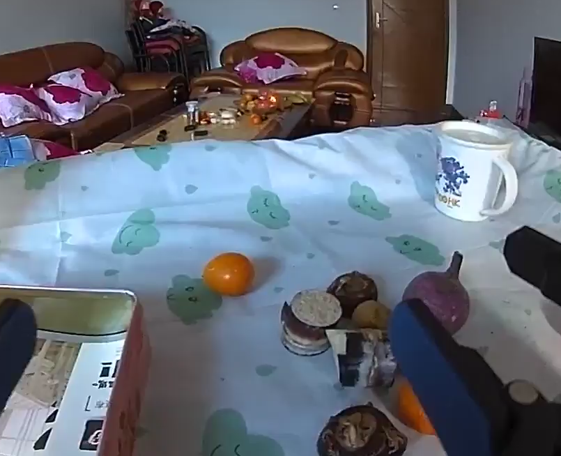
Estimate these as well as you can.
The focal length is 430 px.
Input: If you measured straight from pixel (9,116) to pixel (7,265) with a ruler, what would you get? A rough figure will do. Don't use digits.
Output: Two thousand one hundred forty millimetres
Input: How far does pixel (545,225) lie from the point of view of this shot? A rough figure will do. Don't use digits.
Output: Four hundred thirty-nine millimetres
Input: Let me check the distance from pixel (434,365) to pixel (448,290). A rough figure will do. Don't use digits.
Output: Two hundred eight millimetres
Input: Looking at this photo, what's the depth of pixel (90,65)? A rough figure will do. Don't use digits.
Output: Three thousand eighty-six millimetres
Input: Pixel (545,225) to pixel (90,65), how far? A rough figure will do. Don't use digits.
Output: Three thousand five hundred eight millimetres
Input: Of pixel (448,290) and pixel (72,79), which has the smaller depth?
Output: Pixel (448,290)
